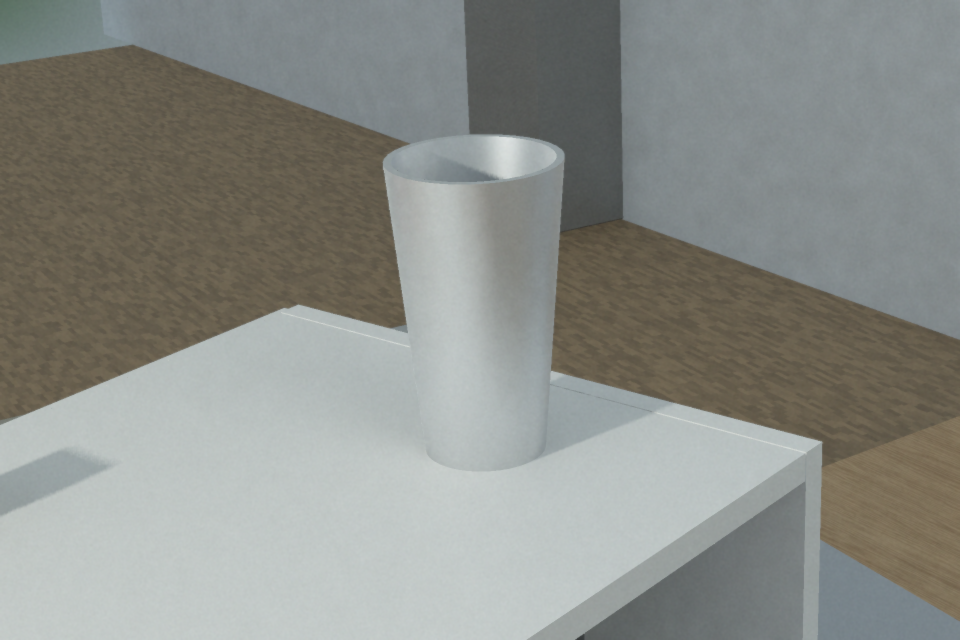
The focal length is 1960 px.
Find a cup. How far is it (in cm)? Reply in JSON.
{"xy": [479, 290], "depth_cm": 70.1}
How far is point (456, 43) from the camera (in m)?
4.34
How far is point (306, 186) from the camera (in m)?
4.30
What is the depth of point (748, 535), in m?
0.77
